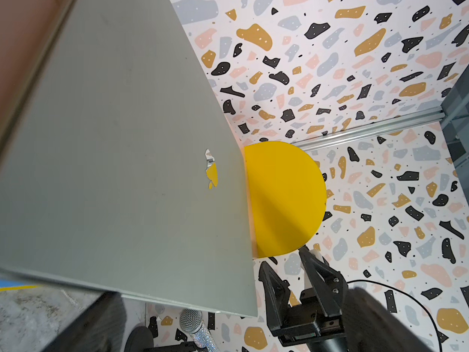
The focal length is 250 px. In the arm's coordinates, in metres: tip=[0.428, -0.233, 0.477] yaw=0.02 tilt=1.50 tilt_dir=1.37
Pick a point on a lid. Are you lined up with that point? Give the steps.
Lid: at (113, 158)
Where the gripper would land if lowered vertically: (138, 316)
Error right in the image ≈ -0.045 m
Error up in the image ≈ 0.042 m
Image right, in the arm's axes = (cos(yaw), sin(yaw)) = (cos(0.02), sin(0.02)) = (1.000, 0.020)
Image up, in the arm's axes = (-sin(yaw), cos(yaw)) = (-0.020, 1.000)
Move = error right × image right + error up × image up = -0.045 × (1.000, 0.020) + 0.042 × (-0.020, 1.000) = (-0.046, 0.041) m
New position = tip + move = (0.428, -0.233) + (-0.046, 0.041) = (0.382, -0.192) m
Length of the move = √((-0.046)² + 0.041²) = 0.062 m
Lined up (within 0.02 m)? 0.062 ≥ 0.02, so no
